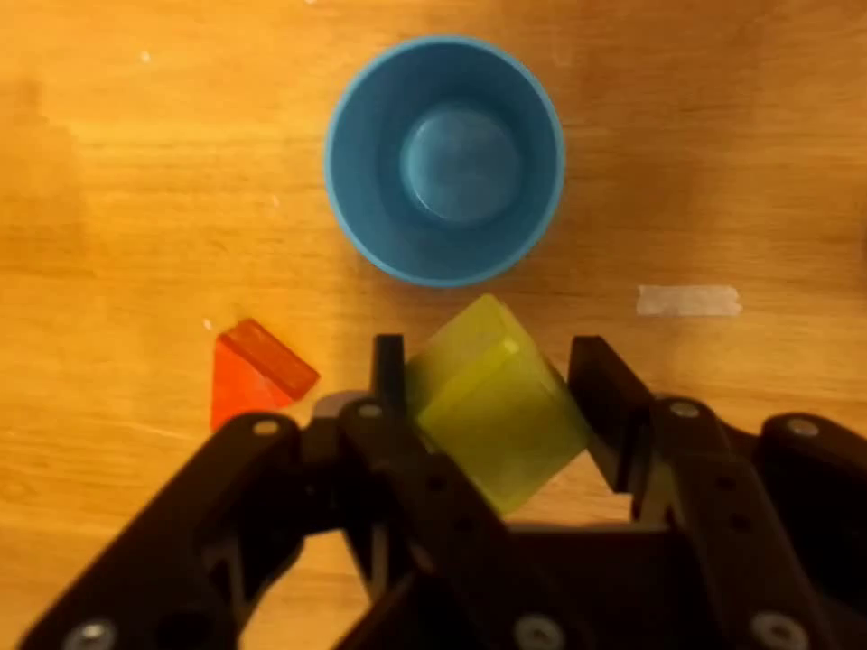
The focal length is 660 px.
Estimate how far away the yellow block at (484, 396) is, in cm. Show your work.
True size ~ 4.3 cm
Edge pixels: (433, 335), (552, 477)
Apparent size = sqrt((552 - 433)**2 + (477 - 335)**2) = 185 px
Depth = focal length * true size / apparent size = 660 * 4.3 / 185 = 15.3 cm
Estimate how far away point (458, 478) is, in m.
0.098
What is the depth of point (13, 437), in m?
0.401
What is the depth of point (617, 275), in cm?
30.2
